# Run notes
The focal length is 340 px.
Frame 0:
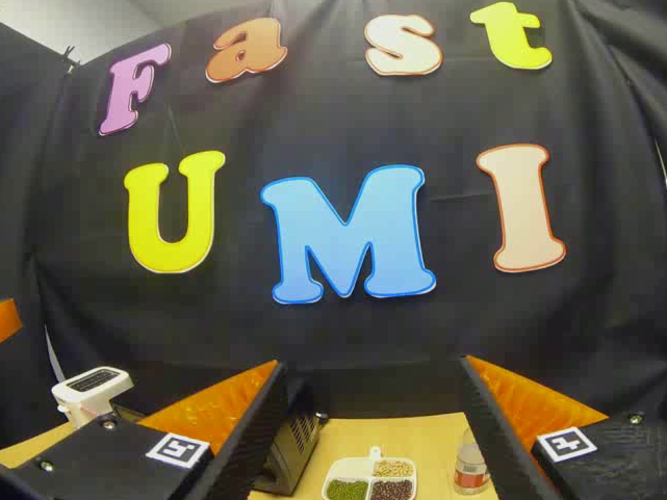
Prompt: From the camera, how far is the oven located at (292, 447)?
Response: About 47.3 centimeters

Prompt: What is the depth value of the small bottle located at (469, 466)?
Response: About 35.8 centimeters

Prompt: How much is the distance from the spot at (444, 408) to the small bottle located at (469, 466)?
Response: About 32.3 centimeters

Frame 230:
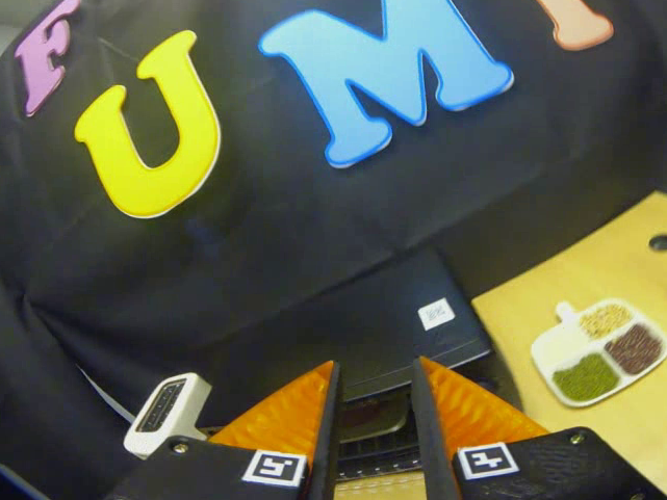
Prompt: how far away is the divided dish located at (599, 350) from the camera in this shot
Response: About 30.1 centimeters

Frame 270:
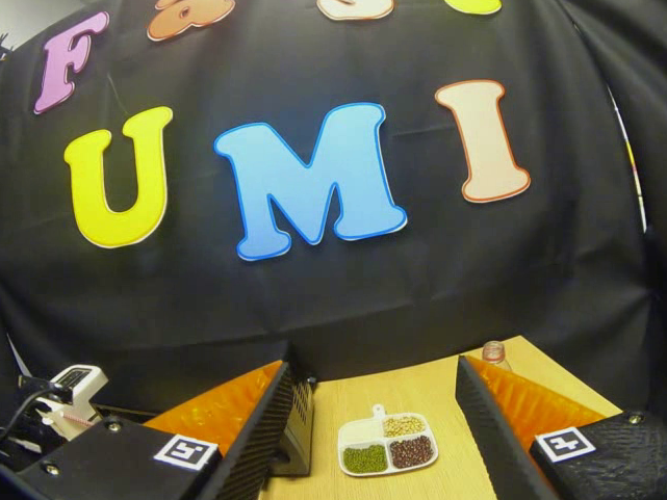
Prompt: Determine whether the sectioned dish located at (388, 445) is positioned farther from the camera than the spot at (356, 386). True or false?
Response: False

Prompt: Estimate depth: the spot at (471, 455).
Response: About 39.0 centimeters

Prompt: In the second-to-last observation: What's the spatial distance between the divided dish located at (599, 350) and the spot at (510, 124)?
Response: About 41.4 centimeters

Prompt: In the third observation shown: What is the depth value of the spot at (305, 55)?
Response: About 59.5 centimeters

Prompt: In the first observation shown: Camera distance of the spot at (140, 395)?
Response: About 71.3 centimeters

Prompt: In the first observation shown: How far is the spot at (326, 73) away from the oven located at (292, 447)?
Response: About 88.6 centimeters

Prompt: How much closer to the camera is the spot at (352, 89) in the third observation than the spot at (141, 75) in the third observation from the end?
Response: 9.7 centimeters

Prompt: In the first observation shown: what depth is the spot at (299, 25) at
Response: About 69.8 centimeters

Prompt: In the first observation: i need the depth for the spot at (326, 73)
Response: About 69.0 centimeters

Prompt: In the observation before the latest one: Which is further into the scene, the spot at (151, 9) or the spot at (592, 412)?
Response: The spot at (151, 9)

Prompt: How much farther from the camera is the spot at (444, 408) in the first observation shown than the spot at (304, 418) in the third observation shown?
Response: 17.6 centimeters

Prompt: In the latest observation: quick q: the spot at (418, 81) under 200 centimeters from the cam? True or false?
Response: True

